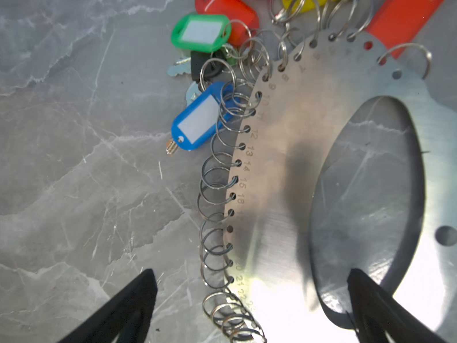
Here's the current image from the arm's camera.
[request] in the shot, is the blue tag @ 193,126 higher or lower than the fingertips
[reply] In the shot, the blue tag @ 193,126 appears higher than the fingertips.
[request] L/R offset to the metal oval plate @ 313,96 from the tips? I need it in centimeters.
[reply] Approximately 3.7 cm to the right.
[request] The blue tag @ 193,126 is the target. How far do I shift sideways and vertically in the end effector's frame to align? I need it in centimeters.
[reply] The gripper should go 3.4 cm to the left and 5.4 cm up.
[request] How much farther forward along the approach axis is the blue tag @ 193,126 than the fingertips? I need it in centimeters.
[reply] I'd say 5.7 cm.
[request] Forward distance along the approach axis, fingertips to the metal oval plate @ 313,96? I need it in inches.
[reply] 2.1 in forward.
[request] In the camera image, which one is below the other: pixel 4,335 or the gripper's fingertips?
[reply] Pixel 4,335 appears below the gripper's fingertips in the camera image.
